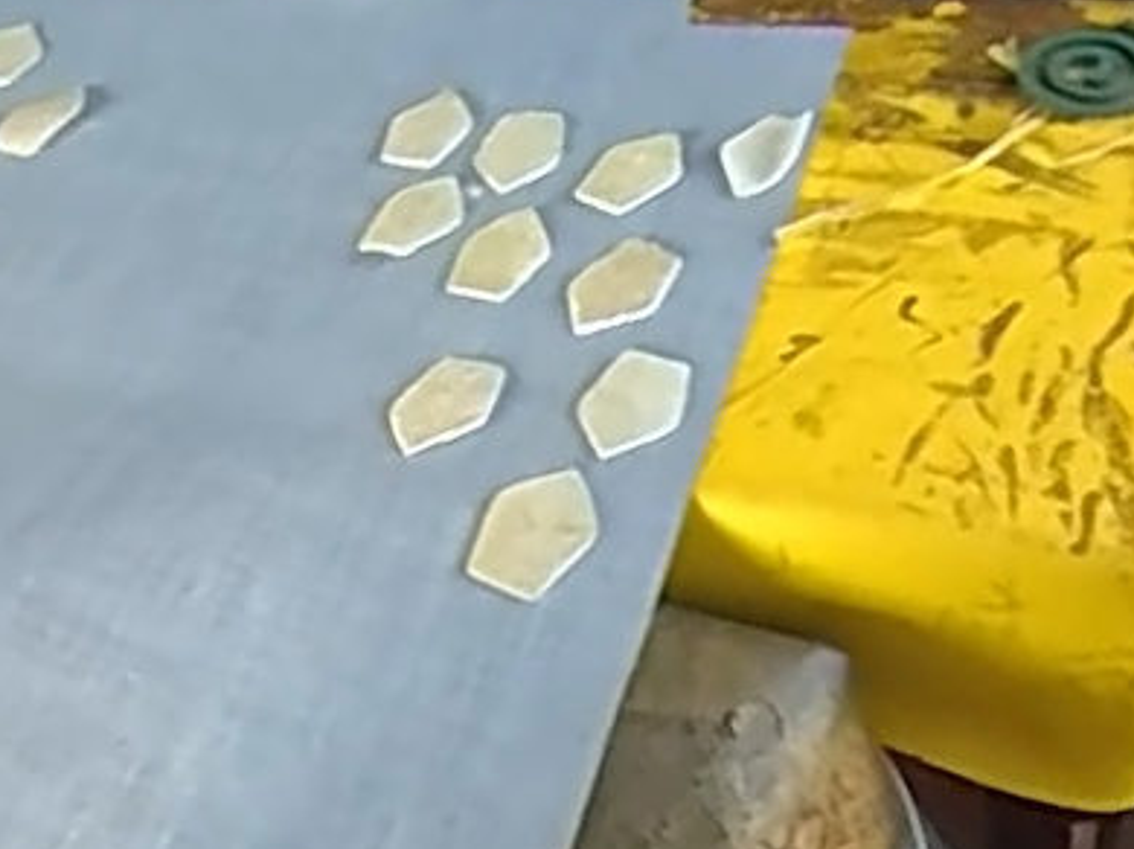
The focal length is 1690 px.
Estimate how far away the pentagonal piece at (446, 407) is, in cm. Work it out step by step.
Endpoints: (388, 429), (506, 371)
Physical size ~ 5.1 cm
Apparent size = sqrt((506 - 388)**2 + (429 - 371)**2) = 131 px
Distance from the camera = focal length * physical size / apparent size = 1690 * 5.1 / 131 = 65.8 cm
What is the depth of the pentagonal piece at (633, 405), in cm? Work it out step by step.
Endpoints: (576, 405), (686, 405)
Physical size ~ 4.2 cm
Apparent size = 686 - 576 = 110 px
Distance from the camera = focal length * physical size / apparent size = 1690 * 4.2 / 110 = 64.5 cm
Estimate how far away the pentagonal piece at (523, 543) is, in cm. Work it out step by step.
Endpoints: (579, 472), (471, 579)
Physical size ~ 5.4 cm
Apparent size = sqrt((579 - 471)**2 + (579 - 472)**2) = 152 px
Distance from the camera = focal length * physical size / apparent size = 1690 * 5.4 / 152 = 60.0 cm
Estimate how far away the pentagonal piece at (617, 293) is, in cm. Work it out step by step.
Endpoints: (571, 330), (680, 256)
Physical size ~ 5.4 cm
Apparent size = sqrt((680 - 571)**2 + (330 - 256)**2) = 132 px
Distance from the camera = focal length * physical size / apparent size = 1690 * 5.4 / 132 = 69.1 cm
